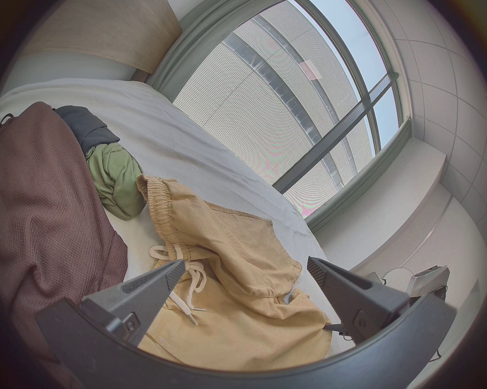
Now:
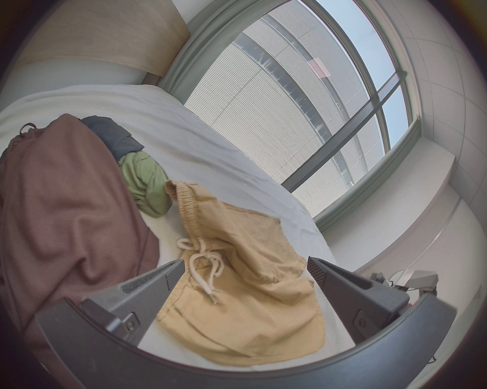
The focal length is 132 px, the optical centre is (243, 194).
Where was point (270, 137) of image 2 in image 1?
[260, 138]
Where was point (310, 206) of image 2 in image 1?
[301, 208]
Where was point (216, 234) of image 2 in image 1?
[195, 240]
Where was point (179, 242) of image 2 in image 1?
[152, 250]
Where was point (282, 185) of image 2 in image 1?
[273, 186]
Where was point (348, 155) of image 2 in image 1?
[338, 157]
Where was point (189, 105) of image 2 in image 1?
[179, 104]
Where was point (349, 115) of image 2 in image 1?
[339, 118]
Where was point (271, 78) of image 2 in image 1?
[262, 80]
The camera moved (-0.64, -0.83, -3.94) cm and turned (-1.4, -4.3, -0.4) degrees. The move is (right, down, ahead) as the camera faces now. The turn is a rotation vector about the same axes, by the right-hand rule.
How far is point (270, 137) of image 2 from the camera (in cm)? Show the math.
In image 1: (260, 138)
Lens distortion: small
Corrected for the turn = (260, 138) rotated by (1.4, 4.3, 0.4) degrees = (271, 134)
Parallax in y = 134 − 137 = -3 px, too small to triangulate
Depth by eye ≈ 120.8 cm
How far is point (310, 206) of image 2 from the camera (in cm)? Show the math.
In image 1: (301, 208)
Lens distortion: too large to triangulate
Depth by eye ≈ 170.5 cm
